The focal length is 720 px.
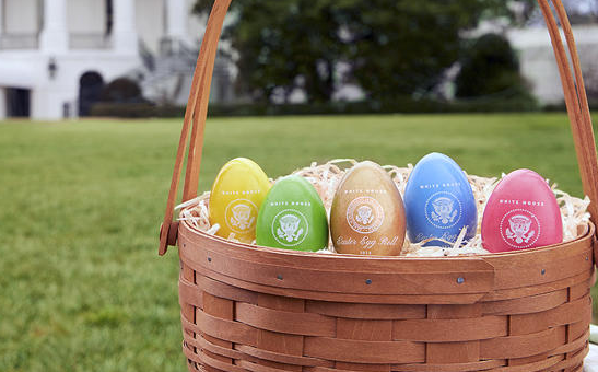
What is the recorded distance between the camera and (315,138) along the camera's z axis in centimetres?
876

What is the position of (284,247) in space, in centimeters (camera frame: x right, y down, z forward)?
(-2, 9, 105)

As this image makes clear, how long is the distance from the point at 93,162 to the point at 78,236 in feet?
10.8

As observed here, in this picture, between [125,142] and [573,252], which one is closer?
[573,252]

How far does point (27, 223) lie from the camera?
3.97 m

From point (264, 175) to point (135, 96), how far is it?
62.7 ft

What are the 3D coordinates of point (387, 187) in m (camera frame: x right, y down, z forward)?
(0.13, 0.00, 1.07)

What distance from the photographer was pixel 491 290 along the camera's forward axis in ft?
2.91

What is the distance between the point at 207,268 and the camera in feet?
3.20

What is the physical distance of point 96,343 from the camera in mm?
2270

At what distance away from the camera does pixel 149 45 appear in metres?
24.4

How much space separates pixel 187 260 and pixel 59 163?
20.1 feet

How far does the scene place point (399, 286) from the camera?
866mm

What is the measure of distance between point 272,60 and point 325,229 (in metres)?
16.9

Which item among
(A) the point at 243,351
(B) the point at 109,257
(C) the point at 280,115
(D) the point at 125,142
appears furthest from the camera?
(C) the point at 280,115

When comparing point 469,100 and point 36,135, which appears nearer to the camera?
point 36,135

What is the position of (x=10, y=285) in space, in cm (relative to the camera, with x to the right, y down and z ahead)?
(-117, 40, 287)

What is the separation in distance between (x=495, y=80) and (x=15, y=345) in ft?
54.4

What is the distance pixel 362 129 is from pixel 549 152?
10.3 feet

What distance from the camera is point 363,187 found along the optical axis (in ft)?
3.44

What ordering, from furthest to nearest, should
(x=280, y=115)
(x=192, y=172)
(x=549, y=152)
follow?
1. (x=280, y=115)
2. (x=549, y=152)
3. (x=192, y=172)

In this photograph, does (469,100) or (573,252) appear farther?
(469,100)

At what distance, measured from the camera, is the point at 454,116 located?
560 inches
